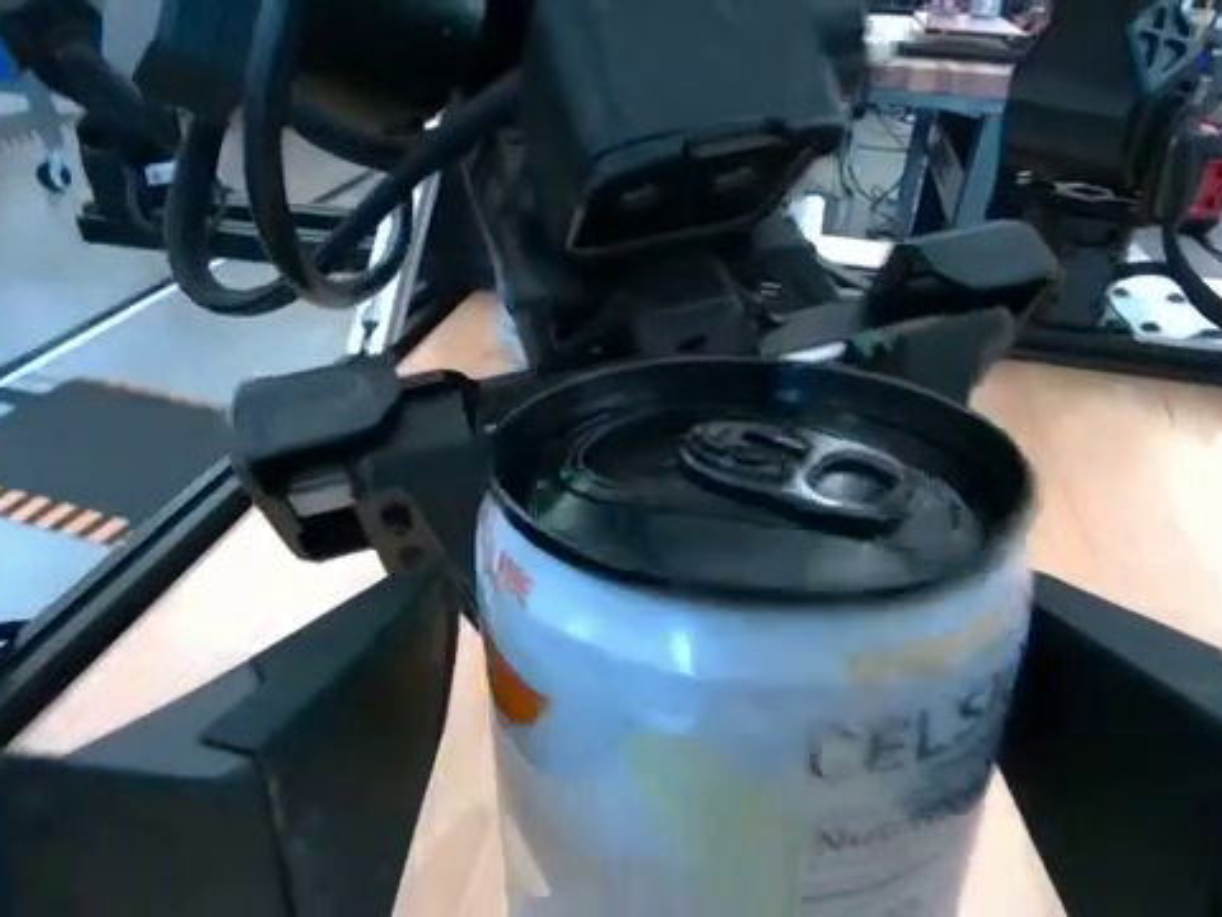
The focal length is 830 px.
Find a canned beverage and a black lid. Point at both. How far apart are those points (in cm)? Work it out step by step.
Canned beverage: at (775, 755), depth ≈ 7.0 cm
Black lid: at (729, 475), depth ≈ 8.4 cm
Gap across the image ≈ 2.4 cm
Depth gap = 8.4 - 7.0 = 1.4 cm
Straight-line distance = sqrt(gap across the image^2 + depth gap^2) = sqrt(2.4^2 + 1.4^2) = 2.8 cm
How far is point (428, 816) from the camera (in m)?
0.22
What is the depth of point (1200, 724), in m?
0.06
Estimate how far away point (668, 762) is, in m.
0.07
